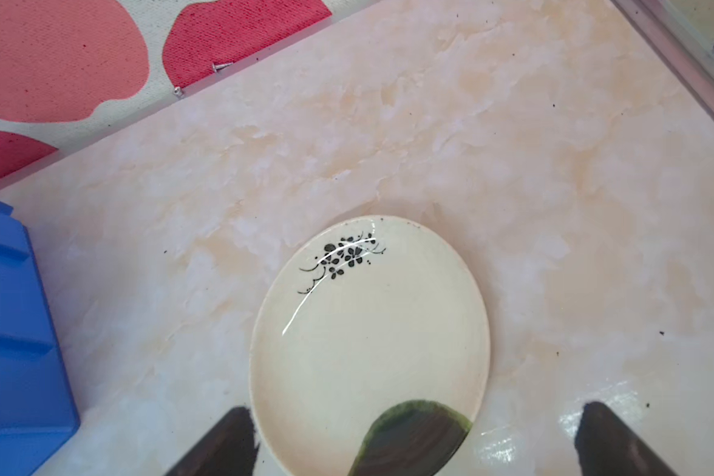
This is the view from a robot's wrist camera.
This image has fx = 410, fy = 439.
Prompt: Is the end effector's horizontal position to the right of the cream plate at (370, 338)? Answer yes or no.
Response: Yes

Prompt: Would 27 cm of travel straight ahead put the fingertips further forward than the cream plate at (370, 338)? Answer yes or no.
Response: Yes

